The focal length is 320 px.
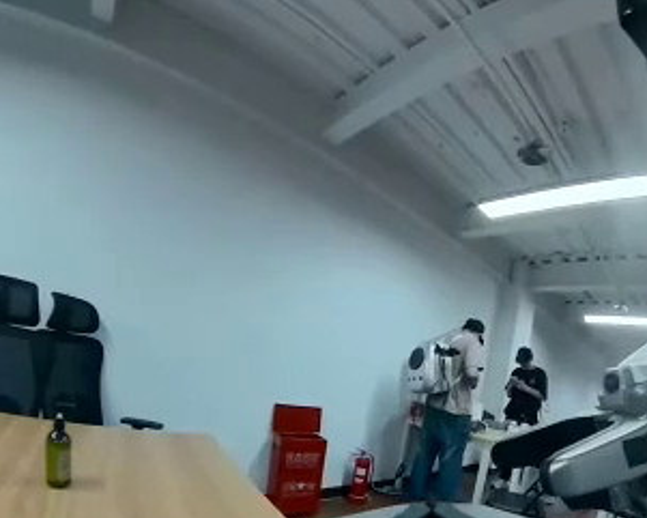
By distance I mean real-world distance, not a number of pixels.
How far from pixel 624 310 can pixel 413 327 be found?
2942 mm

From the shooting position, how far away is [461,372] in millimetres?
1741

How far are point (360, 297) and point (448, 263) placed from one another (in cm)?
97.6

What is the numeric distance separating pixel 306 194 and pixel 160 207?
0.821 metres

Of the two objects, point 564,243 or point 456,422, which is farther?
point 564,243

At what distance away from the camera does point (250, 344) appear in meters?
1.846

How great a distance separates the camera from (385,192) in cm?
238.2

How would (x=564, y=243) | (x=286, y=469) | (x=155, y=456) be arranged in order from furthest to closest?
(x=564, y=243), (x=286, y=469), (x=155, y=456)

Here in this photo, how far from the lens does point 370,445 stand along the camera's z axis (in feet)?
7.024

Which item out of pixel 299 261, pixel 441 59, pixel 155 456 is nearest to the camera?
pixel 155 456

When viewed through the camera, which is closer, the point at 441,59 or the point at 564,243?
the point at 441,59

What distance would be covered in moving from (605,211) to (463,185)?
1.114m

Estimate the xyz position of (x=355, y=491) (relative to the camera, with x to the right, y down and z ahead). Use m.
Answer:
(0.127, 1.616, 1.942)

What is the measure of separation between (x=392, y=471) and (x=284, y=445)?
1.118 m

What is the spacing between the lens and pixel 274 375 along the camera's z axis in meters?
1.884

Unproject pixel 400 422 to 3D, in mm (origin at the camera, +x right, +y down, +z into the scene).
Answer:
(557, 1283, 2309)

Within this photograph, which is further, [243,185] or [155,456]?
[243,185]

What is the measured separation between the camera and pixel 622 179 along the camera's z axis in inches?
44.17

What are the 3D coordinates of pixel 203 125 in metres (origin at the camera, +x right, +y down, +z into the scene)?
(-0.658, -0.716, 1.844)

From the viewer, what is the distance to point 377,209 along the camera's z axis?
7.821 feet

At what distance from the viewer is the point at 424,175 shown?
256.3 cm

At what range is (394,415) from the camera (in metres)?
2.281

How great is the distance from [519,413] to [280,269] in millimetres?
2345
